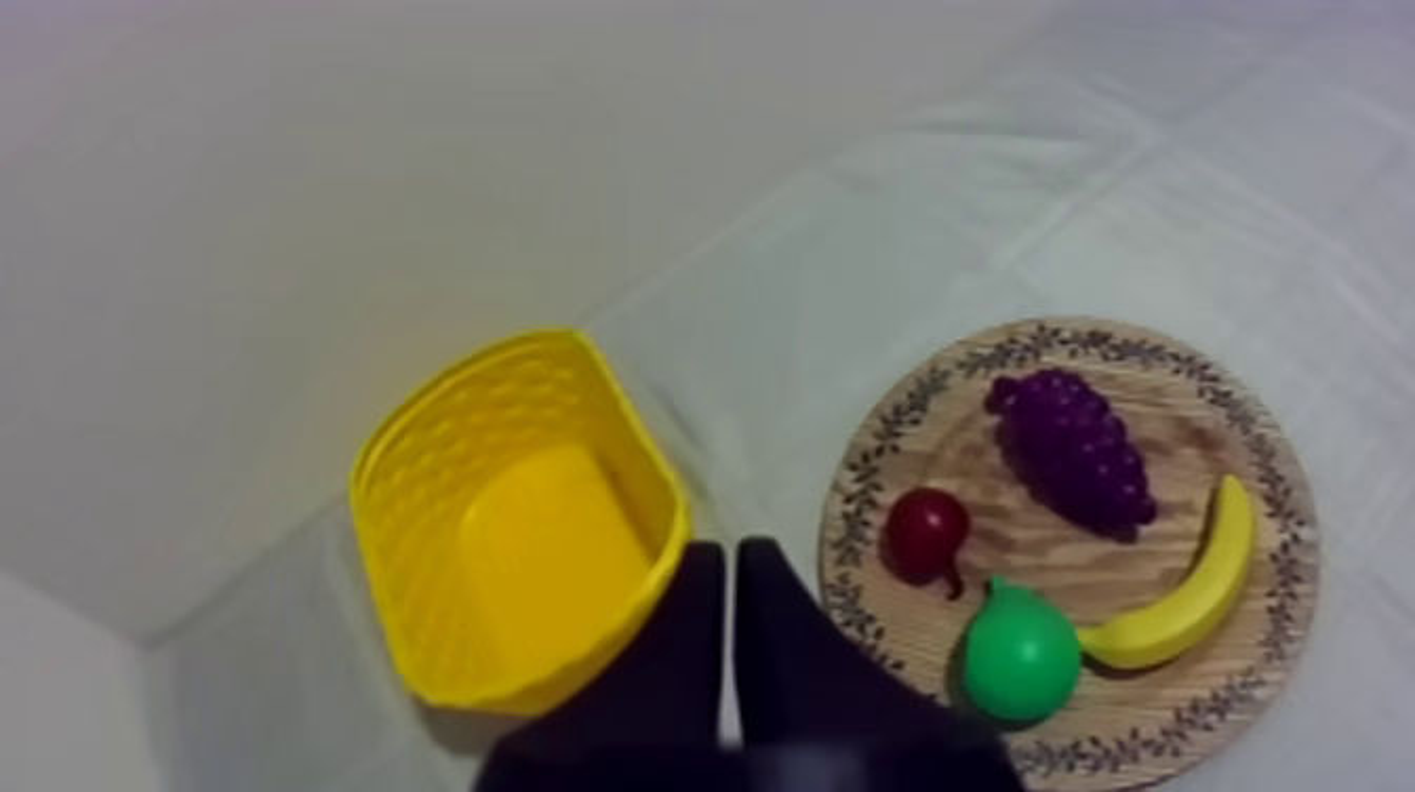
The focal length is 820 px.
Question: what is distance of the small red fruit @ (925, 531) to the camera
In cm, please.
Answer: I'd estimate 45.6 cm.

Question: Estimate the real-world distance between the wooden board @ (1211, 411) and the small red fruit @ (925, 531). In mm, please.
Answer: Somewhere around 225 mm.

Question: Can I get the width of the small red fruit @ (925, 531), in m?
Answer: Around 0.049 m across.

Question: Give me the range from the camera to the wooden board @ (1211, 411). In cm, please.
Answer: Roughly 47.3 cm from the viewpoint.

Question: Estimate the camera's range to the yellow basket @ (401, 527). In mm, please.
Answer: I'd say 526 mm.

